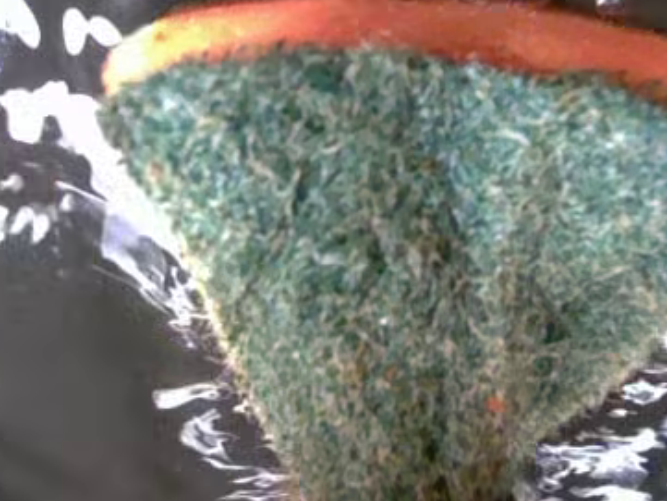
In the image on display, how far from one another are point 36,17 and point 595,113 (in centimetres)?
6.2

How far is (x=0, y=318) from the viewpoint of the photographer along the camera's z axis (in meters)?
0.09

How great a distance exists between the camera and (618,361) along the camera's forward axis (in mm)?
78

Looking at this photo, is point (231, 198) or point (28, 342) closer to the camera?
point (231, 198)

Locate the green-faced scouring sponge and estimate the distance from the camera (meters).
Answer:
(418,280), 0.067 meters

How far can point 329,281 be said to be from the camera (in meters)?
0.07

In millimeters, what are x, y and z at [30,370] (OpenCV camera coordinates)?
(-44, 18, 95)

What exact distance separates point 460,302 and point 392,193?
0.048 feet

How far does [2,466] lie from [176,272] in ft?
0.17

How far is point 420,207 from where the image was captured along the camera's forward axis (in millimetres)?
66

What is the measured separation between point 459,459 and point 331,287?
24 mm

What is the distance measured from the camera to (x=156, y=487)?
4.19 inches

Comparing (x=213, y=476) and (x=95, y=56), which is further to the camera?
(x=213, y=476)

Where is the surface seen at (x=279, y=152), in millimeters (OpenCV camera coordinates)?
(-6, -11, 68)

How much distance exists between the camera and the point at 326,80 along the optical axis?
65mm

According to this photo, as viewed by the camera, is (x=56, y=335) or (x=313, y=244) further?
(x=56, y=335)

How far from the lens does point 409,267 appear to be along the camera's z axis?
0.219 ft

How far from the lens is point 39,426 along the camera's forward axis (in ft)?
0.33
